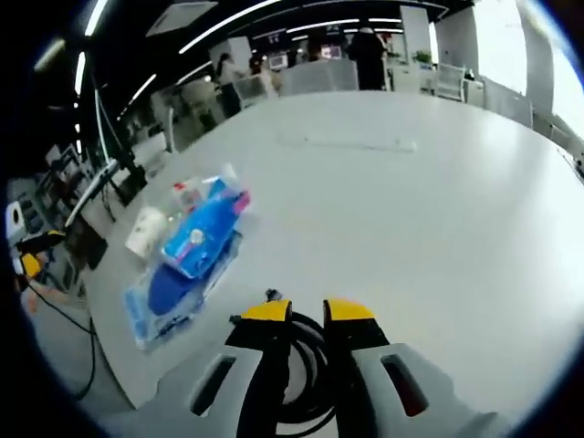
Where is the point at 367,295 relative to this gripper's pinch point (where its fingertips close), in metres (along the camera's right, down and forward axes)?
(0.049, 0.019, 0.030)

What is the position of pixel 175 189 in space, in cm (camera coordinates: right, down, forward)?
(-21.2, -4.2, 27.7)

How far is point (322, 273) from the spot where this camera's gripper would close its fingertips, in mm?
58

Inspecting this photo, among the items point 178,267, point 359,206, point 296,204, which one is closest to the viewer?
point 178,267

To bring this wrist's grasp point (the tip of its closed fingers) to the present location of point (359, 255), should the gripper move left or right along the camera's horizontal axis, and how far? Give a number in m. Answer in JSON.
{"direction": "right", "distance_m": 0.049}

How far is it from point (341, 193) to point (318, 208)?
0.040 meters

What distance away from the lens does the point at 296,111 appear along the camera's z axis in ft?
1.985

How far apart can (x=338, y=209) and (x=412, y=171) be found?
14.6 cm

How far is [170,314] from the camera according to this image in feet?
0.556

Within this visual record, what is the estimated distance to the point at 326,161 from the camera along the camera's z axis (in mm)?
325

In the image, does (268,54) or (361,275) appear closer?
(361,275)

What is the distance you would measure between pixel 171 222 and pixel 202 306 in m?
0.189

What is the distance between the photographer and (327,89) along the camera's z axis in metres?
0.835

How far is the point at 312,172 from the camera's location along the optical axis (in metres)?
0.309

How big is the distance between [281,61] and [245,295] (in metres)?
3.599

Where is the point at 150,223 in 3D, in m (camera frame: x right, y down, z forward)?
(-0.241, 0.014, 0.241)

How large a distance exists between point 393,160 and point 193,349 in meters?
0.388

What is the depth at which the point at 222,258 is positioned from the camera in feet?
0.666

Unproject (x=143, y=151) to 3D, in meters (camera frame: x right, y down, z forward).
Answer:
(-1.495, -0.602, 1.317)

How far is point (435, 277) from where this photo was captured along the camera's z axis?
14.8cm

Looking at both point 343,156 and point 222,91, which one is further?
point 222,91

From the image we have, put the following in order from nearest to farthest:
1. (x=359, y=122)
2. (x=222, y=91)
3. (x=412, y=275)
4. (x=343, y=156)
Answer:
(x=412, y=275) < (x=343, y=156) < (x=359, y=122) < (x=222, y=91)

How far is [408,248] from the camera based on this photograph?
18.0cm

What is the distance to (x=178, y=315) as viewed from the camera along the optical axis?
169 mm

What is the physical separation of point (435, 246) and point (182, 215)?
0.382 meters

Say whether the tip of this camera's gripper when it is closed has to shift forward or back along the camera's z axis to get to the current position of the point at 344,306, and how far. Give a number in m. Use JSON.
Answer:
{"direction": "back", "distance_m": 0.035}

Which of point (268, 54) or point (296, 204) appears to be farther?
point (268, 54)
